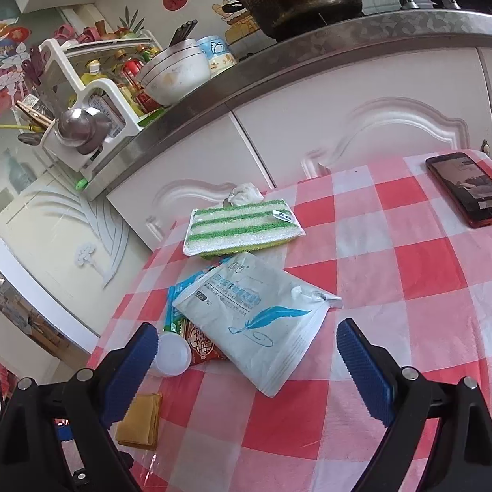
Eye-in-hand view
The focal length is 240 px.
Question: Now find how far the pale pouch @ (x=254, y=312) is from the dish rack @ (x=92, y=107).
Answer: The actual distance between the dish rack and the pale pouch is close to 51.2 centimetres.

Question: If I'm looking through this camera, how far away is the red wrapper?
Answer: In camera coordinates, the red wrapper has a depth of 20.5 centimetres.

Question: Compute the norm of the vector from the red wrapper @ (x=203, y=343) to the green-striped pack @ (x=242, y=227).
Answer: The vector from the red wrapper to the green-striped pack has a length of 13.2 centimetres.

Question: What's the z-distance of the dish rack from the camera?
Answer: From the lens, the dish rack is about 35.4 centimetres away.

